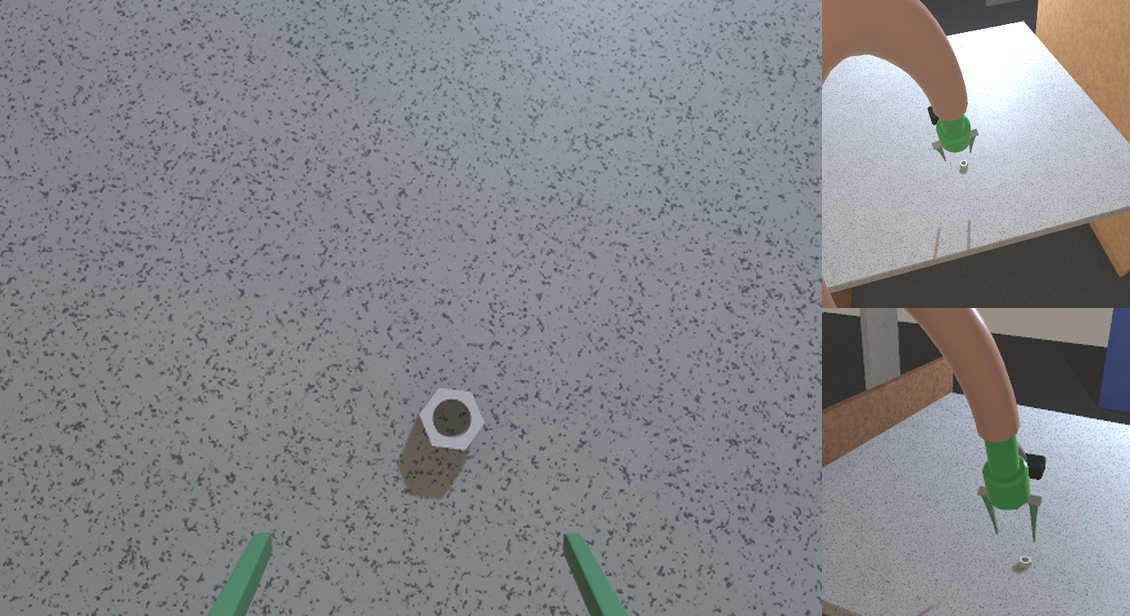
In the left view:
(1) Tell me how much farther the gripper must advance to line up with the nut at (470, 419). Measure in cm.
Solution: 6.3 cm.
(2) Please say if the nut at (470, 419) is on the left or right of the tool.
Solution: Right.
